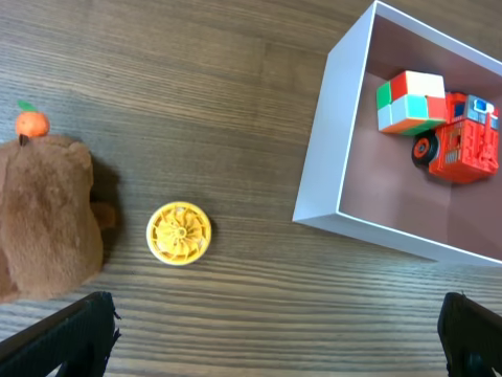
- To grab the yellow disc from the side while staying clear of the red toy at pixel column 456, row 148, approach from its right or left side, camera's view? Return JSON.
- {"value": "left"}
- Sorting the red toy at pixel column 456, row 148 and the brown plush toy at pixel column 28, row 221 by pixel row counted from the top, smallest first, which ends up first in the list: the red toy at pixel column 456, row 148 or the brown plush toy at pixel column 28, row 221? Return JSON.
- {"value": "the red toy"}
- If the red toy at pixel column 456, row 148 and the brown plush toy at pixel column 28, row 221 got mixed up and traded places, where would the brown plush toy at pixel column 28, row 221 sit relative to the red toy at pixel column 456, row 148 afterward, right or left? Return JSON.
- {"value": "right"}
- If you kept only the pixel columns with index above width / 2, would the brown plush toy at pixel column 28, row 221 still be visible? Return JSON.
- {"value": "no"}
